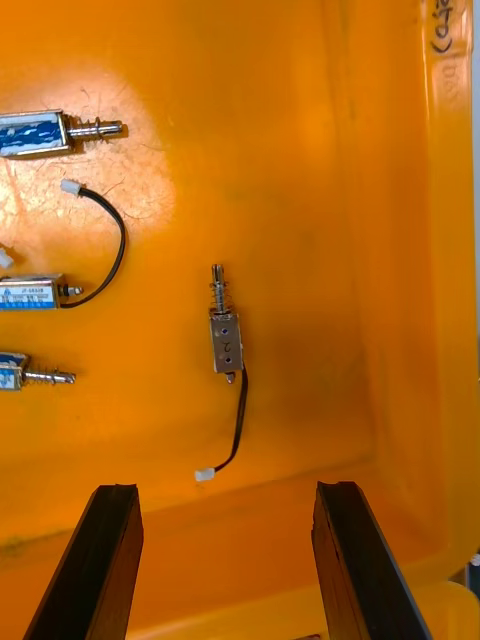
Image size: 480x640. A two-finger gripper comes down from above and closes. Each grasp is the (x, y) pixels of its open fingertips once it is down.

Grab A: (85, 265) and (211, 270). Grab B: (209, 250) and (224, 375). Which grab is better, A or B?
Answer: B

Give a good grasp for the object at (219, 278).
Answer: [[188, 317], [258, 313]]

